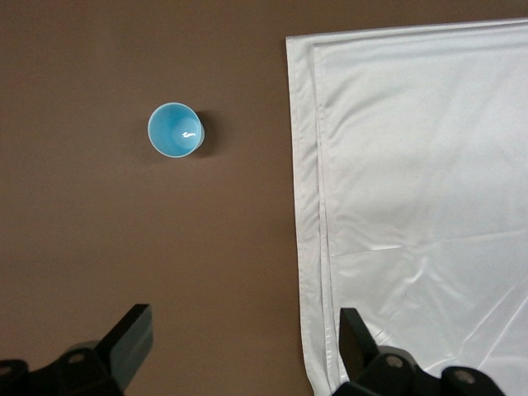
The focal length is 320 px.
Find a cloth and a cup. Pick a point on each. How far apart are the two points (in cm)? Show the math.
Cloth: at (409, 115), depth ≈ 53.2 cm
Cup: at (176, 134), depth ≈ 52.1 cm
Offset across the image ≈ 38.7 cm
Depth offset = 53.2 − 52.1 = 1.1 cm
Total distance = √(offset across the image² + depth offset²) = √(38.7² + 1.1²) = 38.7 cm
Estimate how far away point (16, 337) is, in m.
0.575
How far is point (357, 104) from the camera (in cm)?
52.7
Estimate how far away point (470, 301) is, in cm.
58.2
